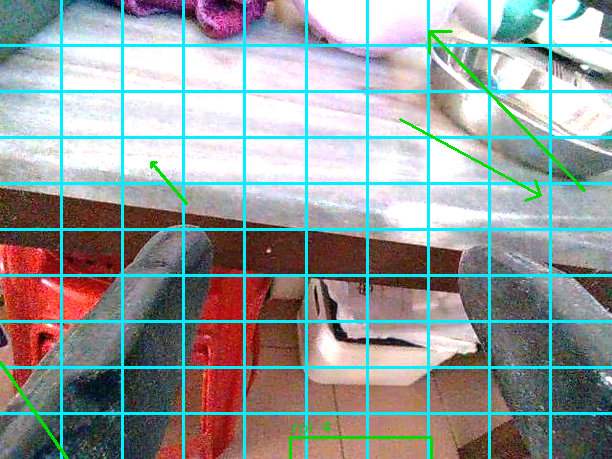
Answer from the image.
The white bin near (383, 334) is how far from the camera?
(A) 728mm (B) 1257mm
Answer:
(A)
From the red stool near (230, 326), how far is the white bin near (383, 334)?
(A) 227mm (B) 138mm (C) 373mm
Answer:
(C)
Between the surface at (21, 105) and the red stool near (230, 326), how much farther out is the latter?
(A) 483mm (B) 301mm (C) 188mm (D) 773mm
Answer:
(B)
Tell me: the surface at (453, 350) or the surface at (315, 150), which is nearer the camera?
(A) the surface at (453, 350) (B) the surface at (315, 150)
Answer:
(B)
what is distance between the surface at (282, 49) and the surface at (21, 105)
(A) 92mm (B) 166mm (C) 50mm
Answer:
(B)
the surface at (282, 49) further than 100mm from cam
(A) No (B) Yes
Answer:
(B)
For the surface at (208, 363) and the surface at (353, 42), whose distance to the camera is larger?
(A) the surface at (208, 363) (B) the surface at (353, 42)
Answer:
(A)
